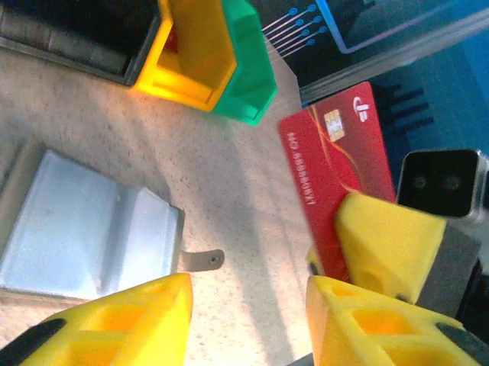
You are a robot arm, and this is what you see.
(1) Estimate the sideways and vertical offset of the yellow bin near (195, 46) from the gripper's line of sight. Use cm. No need to be exact. Write numbers in words.
Solution: left seven centimetres / up six centimetres
(2) You're trying to reach the card holder near (84, 236). Move left or right?
Solution: left
(3) Approach-axis distance from fingertips to the red credit card near (336, 153), please. Use cm. No need to be exact. Write numbers in words.
Solution: four centimetres
(4) 20 centimetres forward along the gripper axis — would that still leave it short of the yellow bin near (195, 46)?
Solution: yes
(5) how much to move the arm left or right and up or down so it lines up with the red credit card near (336, 153)
Use cm. No need to be exact. Write numbers in words.
Solution: right three centimetres / up three centimetres
(6) What's the forward offset of the card holder near (84, 236) from the fingertips along the tool axis, in cm? No need to be exact. Write numbers in words.
Solution: eleven centimetres
